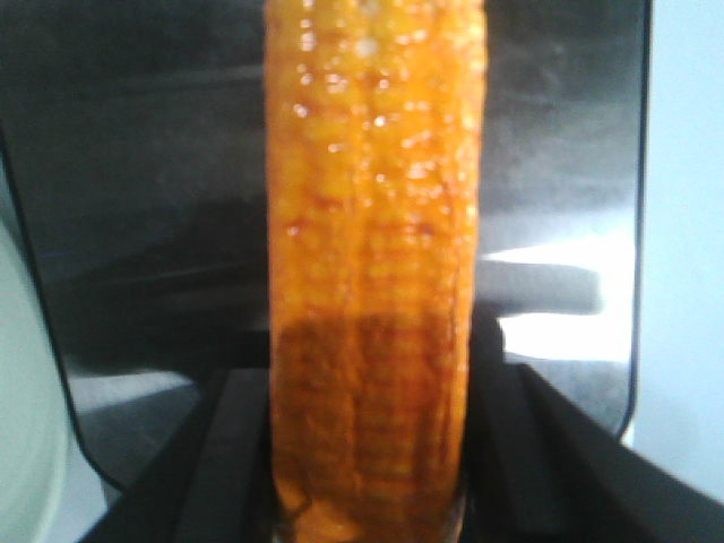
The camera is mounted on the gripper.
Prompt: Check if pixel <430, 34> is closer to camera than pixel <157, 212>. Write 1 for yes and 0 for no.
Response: 1

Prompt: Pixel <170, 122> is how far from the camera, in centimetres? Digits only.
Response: 12.0

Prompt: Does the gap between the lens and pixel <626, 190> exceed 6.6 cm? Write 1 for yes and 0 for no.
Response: 1

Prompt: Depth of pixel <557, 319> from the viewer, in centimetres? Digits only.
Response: 13.1

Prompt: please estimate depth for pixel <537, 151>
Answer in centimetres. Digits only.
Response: 12.1

